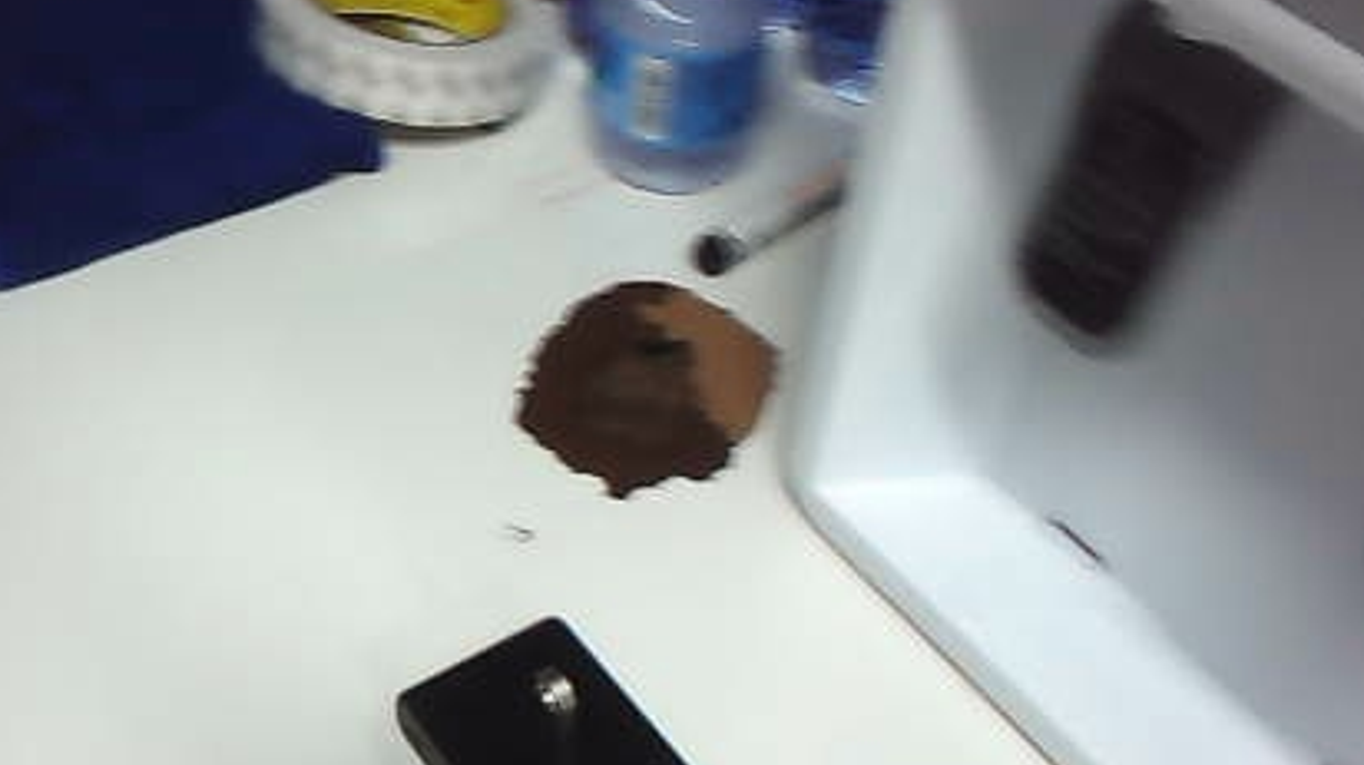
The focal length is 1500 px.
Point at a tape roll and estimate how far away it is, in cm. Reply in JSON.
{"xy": [402, 31], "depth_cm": 61.3}
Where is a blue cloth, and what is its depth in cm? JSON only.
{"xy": [4, 114], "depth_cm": 57.0}
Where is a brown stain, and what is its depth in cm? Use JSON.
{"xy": [653, 379], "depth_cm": 50.4}
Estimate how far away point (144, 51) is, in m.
0.598
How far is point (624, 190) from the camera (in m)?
0.575
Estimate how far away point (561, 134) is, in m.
0.598
